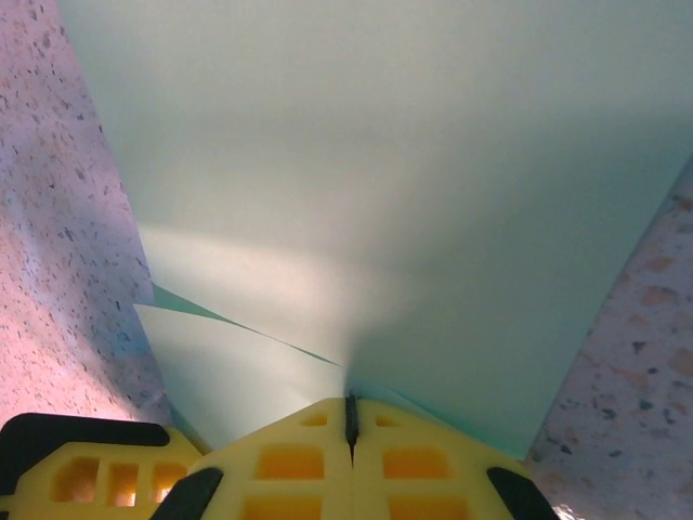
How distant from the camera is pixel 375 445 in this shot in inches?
2.74

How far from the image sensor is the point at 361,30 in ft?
0.22

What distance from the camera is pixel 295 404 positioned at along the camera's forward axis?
0.340 ft

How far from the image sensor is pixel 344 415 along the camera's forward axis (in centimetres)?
8.1

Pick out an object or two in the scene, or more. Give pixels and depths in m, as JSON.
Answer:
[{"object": "paper", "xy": [412, 163], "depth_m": 0.069}]

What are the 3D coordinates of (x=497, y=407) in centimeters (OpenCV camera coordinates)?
(2.6, 2.5, 7.5)

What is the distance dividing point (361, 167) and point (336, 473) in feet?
0.16

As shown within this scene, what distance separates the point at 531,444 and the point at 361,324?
37 mm

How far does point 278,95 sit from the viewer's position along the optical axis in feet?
0.26

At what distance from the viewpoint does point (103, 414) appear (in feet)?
0.57

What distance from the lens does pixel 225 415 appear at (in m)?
0.12

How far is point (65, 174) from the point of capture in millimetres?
129

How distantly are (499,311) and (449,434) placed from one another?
23 mm

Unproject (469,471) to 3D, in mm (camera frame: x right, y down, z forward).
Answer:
(18, 30, 61)

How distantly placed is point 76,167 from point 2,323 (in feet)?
0.45

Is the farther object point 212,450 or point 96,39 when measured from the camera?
point 212,450

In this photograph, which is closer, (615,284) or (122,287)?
(615,284)

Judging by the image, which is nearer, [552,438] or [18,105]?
[552,438]
